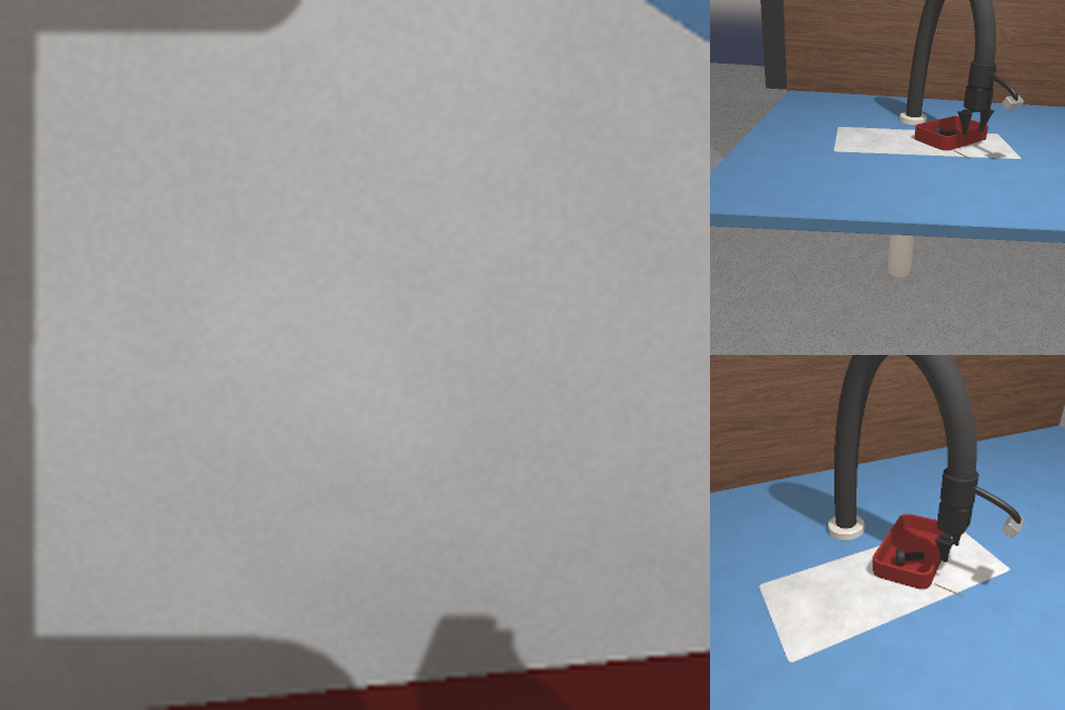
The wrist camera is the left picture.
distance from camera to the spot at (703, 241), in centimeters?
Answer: About 16.3 centimeters from the camera.
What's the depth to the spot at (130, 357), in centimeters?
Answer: About 16.4 centimeters.
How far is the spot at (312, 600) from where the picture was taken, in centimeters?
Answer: The camera is 18.0 centimeters from the spot at (312, 600).
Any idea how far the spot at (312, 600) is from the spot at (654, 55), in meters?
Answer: The distance is about 0.065 meters.
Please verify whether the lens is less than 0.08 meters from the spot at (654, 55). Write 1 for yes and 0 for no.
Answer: 0
